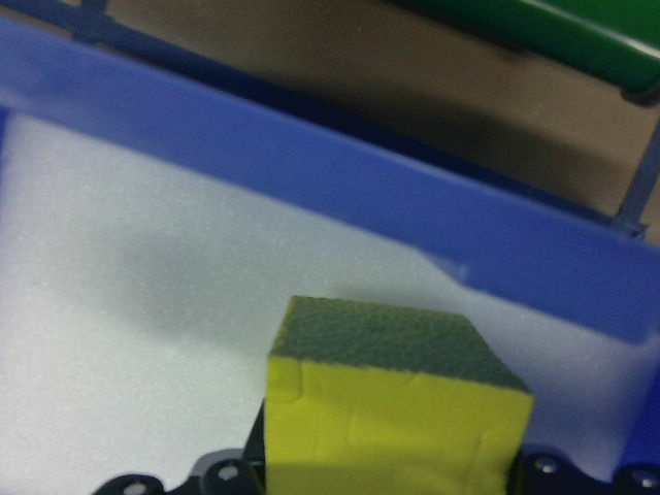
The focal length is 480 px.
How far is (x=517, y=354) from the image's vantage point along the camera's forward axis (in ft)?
0.618

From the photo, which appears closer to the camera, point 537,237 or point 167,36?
point 537,237

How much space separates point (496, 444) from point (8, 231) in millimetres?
182

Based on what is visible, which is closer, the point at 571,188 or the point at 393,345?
the point at 393,345

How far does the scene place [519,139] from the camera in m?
0.200

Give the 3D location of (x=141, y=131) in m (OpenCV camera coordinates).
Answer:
(-0.029, -0.017, 0.071)

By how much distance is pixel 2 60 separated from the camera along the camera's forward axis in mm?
69

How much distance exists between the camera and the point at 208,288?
0.602 ft

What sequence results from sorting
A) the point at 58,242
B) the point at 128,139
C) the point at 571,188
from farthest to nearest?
the point at 571,188
the point at 58,242
the point at 128,139

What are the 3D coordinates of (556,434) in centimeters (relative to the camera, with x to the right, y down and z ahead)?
(9.1, 7.6, 19.4)

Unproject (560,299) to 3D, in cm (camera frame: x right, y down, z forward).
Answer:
(3.6, 0.8, 7.6)

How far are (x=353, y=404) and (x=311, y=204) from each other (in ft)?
0.178

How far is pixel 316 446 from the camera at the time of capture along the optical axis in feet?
0.359

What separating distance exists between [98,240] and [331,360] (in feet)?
0.388

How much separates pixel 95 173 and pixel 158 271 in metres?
0.043

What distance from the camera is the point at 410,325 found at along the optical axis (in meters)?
0.153

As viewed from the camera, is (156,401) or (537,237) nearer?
(537,237)

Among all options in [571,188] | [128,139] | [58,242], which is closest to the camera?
[128,139]

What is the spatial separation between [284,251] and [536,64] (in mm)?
128

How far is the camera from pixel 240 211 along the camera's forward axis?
179 millimetres

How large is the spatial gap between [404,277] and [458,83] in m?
0.084

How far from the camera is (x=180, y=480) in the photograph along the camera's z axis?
195mm

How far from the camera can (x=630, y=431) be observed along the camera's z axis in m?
0.195
